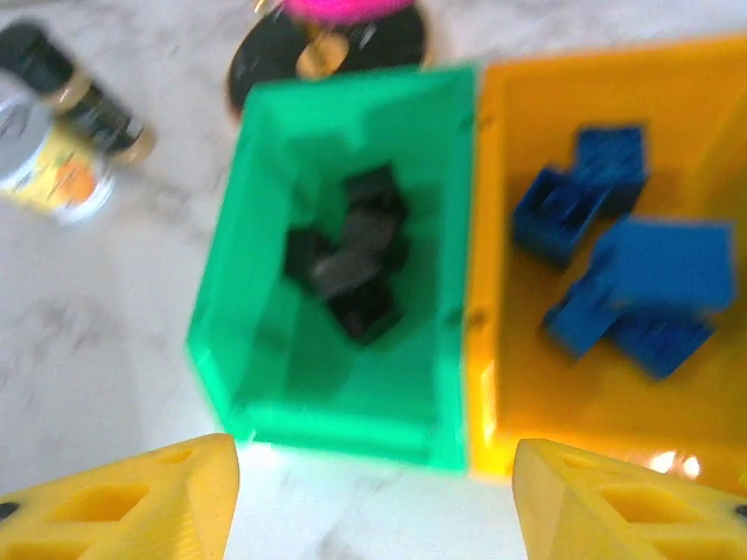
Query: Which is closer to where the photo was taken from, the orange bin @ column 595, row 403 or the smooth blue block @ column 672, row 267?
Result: Comparing the orange bin @ column 595, row 403 and the smooth blue block @ column 672, row 267, the smaller distance from the camera belongs to the smooth blue block.
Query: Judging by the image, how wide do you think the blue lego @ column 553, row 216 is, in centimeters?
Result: From the image, the width of the blue lego @ column 553, row 216 is estimated at 3.2 cm.
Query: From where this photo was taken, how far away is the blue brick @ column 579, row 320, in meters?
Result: In camera coordinates, the blue brick @ column 579, row 320 has a depth of 0.200 m.
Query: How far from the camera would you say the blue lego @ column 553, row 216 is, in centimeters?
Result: The estimated depth of the blue lego @ column 553, row 216 from the camera is 21.1 cm.
